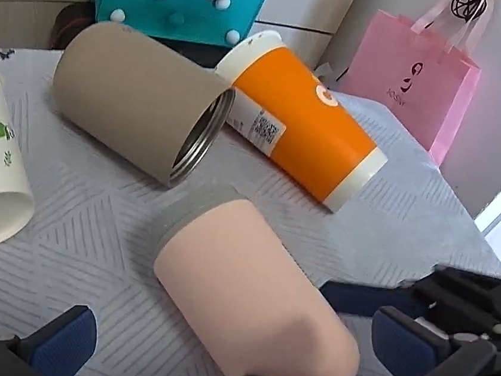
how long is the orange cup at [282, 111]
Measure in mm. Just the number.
137

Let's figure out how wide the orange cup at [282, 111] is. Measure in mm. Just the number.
68

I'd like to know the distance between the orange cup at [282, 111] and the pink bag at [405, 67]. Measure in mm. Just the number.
738

